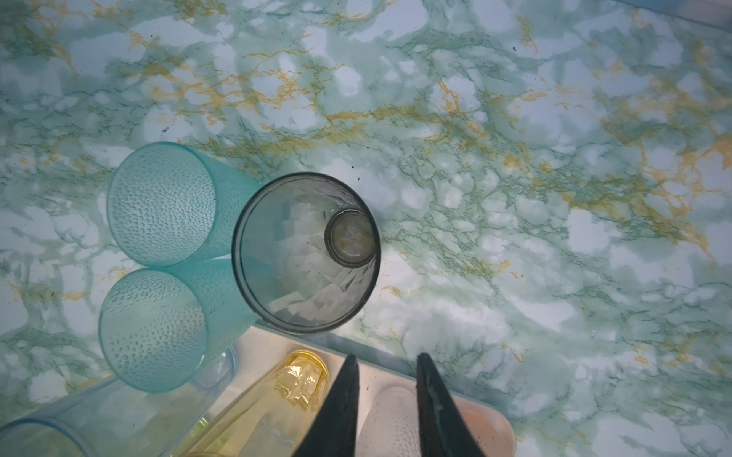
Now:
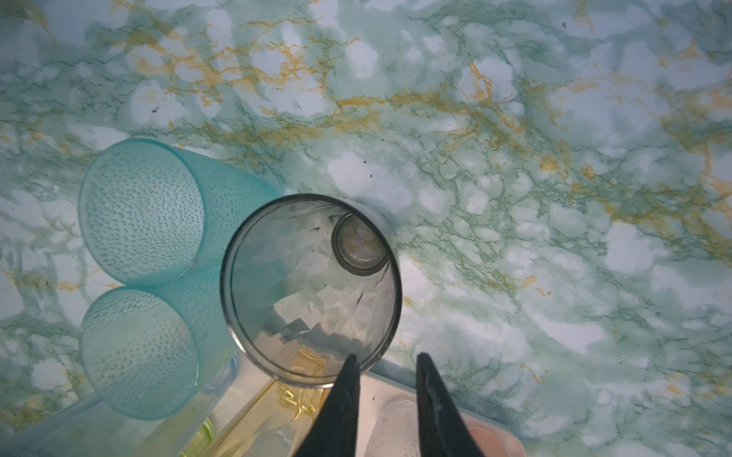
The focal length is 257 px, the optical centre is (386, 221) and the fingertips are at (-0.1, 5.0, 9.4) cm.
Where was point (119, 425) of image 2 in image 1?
[131, 402]
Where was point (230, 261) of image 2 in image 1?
[239, 232]
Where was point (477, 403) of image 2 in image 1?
[465, 386]
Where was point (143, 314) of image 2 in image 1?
[158, 299]
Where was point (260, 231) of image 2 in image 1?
[264, 211]
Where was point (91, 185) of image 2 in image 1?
[118, 182]
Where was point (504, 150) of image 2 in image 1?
[472, 151]
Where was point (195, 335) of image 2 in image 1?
[206, 309]
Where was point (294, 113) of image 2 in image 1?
[290, 128]
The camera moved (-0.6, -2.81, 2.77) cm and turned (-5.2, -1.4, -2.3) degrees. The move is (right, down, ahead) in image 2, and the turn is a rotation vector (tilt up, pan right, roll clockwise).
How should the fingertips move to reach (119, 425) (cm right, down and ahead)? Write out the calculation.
In image 1: (131, 402)
Lens distortion: small
Corrected for the turn = (131, 402) rotated by (5.2, 1.4, 2.3) degrees = (150, 356)
Disparity in y = 356 - 425 = -69 px
Pixels from centre = 356 - 221 = 135 px
Depth = (focal length · move down - pixels from centre · move ahead) / disparity = (257 · (-2.81) - 135 · 2.77) / (-69) = (-722.17 - 373.95) / (-69) = -1096.12 / (-69) = 15.9 cm
Right of the camera ≈ -16.6 cm
Down from the camera ≈ 11.8 cm
Offset = (right, down, depth) - fingertips = (-16.6, 11.8, 15.9) - (-0.1, 5.0, 9.4) = (-16.5, 6.8, 6.5) cm
Between the fingers? no
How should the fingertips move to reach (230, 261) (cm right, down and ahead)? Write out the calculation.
In image 1: (239, 232)
Lens distortion: small
Corrected for the turn = (239, 232) rotated by (5.2, 1.4, 2.3) degrees = (247, 203)
Disparity in y = 203 - 261 = -58 px
Pixels from centre = 203 - 221 = -18 px
Depth = (focal length · move down - pixels from centre · move ahead) / disparity = (257 · (-2.81) - (-18) · 2.77) / (-58) = (-722.17 - (-49.86)) / (-58) = -672.31 / (-58) = 11.6 cm
Right of the camera = (x - centre x) · depth / focal length = (230 - 386) · 11.6 / 257 = -7.0 cm
Down from the camera = (y - centre y) · depth / focal length = (261 - 221) · 11.6 / 257 = 1.8 cm
Offset = (right, down, depth) - fingertips = (-7.0, 1.8, 11.6) - (-0.1, 5.0, 9.4) = (-6.9, -3.2, 2.2) cm
Between the fingers? no
